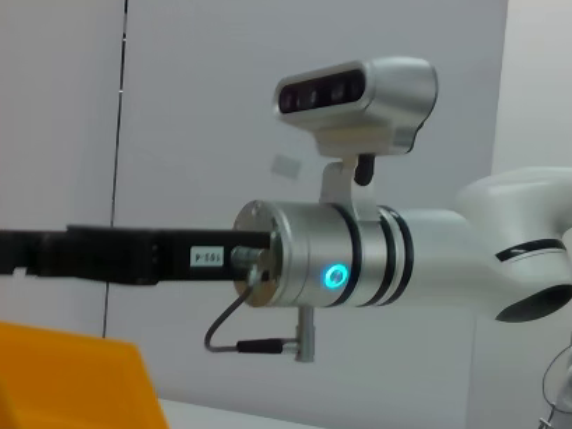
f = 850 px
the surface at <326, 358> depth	0.87 meters
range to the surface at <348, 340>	0.86 meters
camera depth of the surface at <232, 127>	0.90 meters
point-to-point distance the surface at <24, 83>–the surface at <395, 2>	0.36 meters
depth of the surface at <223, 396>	0.90 meters
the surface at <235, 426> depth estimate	0.82 meters
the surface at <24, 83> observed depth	0.77 meters
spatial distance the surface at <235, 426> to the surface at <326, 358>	0.12 meters
